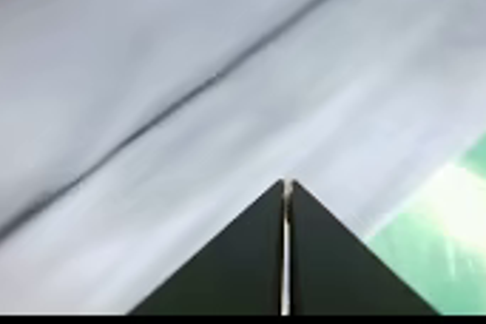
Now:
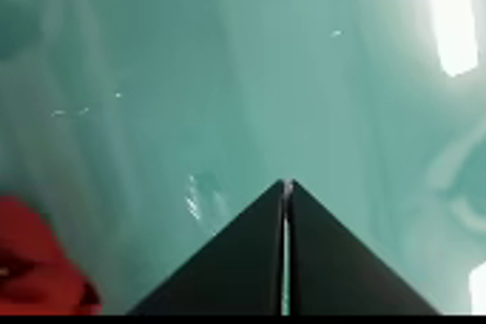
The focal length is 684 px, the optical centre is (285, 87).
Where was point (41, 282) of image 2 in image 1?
out of view
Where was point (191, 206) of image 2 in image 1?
out of view
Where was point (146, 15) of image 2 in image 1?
out of view
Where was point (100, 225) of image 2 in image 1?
out of view
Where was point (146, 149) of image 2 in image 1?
out of view
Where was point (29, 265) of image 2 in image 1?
out of view
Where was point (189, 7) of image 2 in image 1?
out of view
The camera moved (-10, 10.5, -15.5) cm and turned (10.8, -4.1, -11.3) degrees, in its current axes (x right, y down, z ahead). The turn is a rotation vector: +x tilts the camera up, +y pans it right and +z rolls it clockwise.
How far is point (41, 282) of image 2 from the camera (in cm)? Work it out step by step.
In image 1: out of view, so can't triangulate
Depth ≈ 32.8 cm
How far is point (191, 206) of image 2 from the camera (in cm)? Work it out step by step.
In image 1: out of view, so can't triangulate
Depth ≈ 41.5 cm
